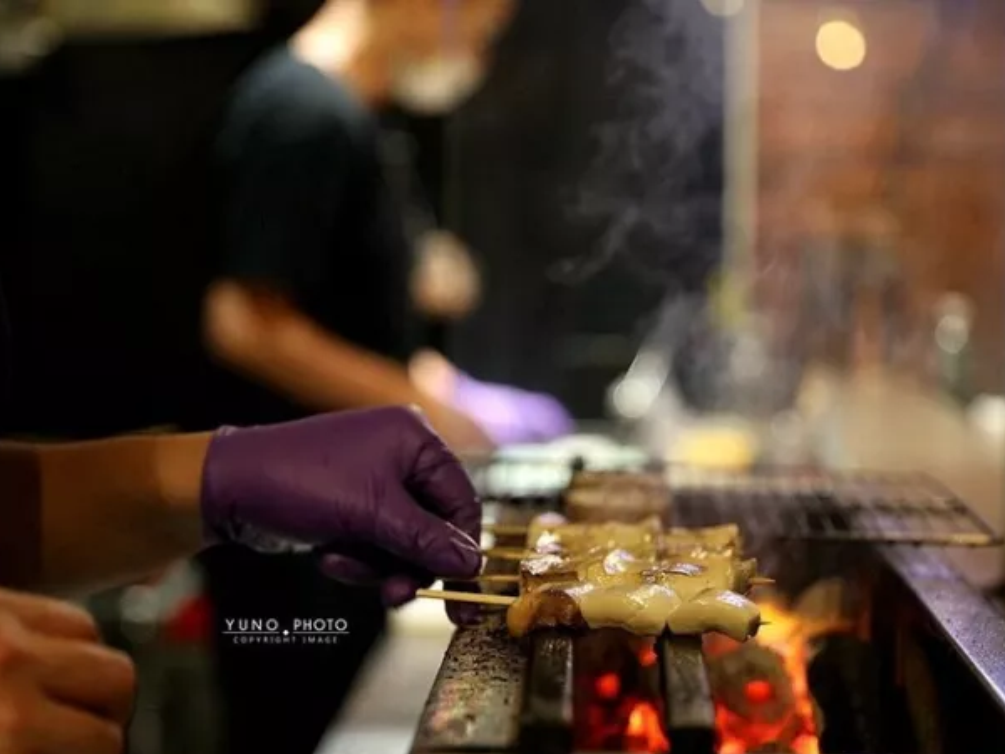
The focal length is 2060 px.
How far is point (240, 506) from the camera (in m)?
1.027
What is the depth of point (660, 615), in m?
0.896
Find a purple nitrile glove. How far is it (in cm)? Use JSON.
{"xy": [349, 498], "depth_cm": 100.6}
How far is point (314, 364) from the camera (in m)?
1.491
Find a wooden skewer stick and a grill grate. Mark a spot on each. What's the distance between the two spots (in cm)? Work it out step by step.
Wooden skewer stick: pixel (466, 597), depth: about 92.9 cm
Grill grate: pixel (778, 503), depth: about 120.6 cm
Difference in the image plane: about 18.8 cm
Depth difference = 120.6 - 92.9 = 27.7 cm
Straight-line distance = sqrt(difference in the image plane^2 + depth difference^2) = sqrt(18.8^2 + 27.7^2) = 33.5 cm
